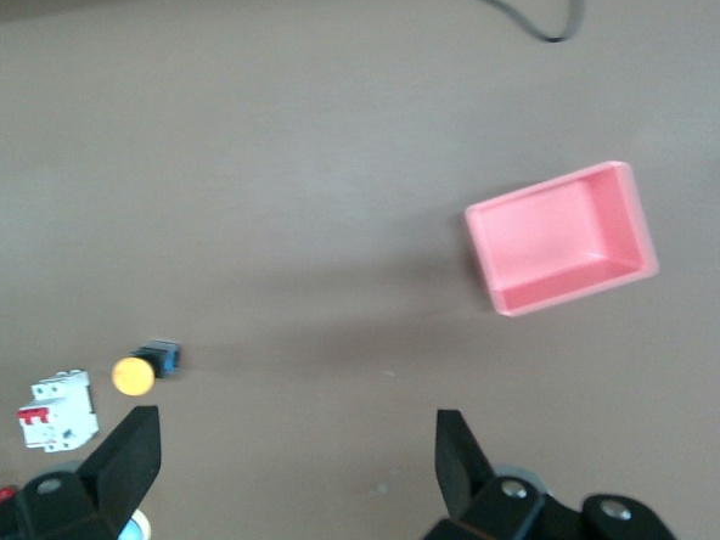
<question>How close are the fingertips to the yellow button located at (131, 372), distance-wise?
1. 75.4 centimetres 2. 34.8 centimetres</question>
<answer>2</answer>
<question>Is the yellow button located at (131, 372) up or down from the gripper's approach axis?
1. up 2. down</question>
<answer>2</answer>
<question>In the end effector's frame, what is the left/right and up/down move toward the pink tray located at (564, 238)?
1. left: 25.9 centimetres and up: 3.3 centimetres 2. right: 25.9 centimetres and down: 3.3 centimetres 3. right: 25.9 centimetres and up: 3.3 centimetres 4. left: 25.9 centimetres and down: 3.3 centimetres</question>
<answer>3</answer>
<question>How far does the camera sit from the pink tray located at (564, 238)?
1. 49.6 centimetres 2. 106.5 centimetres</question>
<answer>1</answer>
